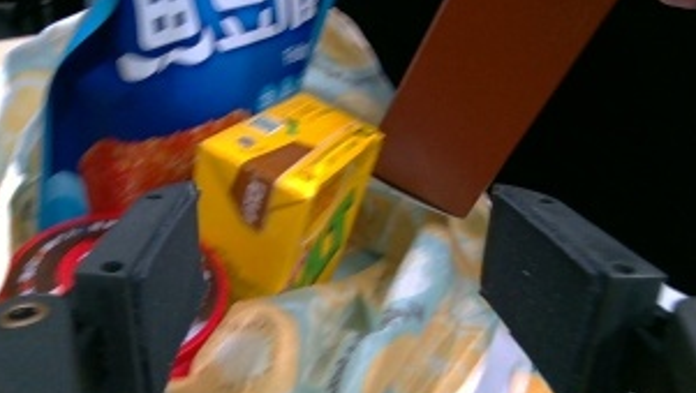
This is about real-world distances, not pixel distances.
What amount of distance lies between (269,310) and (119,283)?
83 millimetres

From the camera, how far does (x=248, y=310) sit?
143 mm

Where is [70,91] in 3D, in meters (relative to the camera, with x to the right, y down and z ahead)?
(-0.080, -0.030, 0.140)

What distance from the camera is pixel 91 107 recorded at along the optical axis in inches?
5.64

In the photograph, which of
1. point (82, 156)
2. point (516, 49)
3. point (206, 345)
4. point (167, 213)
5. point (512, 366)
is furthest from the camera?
point (512, 366)

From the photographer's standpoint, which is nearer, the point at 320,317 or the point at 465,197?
the point at 320,317

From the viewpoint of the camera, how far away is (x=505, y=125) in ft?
0.651

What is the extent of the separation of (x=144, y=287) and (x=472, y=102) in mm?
157

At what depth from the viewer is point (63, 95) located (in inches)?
5.53

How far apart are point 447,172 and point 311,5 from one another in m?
0.092

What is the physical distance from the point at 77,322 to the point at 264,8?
0.153m

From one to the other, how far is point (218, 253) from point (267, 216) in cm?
2.6

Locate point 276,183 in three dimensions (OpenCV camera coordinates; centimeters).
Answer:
(-2.1, -0.4, 14.9)

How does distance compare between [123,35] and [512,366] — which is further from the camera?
[512,366]

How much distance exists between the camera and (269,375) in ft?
0.440

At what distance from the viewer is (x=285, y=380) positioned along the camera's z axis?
135mm

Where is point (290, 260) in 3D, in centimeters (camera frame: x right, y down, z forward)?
(-1.9, 2.1, 16.0)

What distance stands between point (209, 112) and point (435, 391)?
0.129m

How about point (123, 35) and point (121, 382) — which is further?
point (123, 35)

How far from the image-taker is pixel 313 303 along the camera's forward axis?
0.164 metres

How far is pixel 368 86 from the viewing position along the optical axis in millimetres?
265

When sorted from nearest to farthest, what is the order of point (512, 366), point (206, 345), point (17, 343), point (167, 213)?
1. point (17, 343)
2. point (167, 213)
3. point (206, 345)
4. point (512, 366)

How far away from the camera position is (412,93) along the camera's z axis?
200 mm
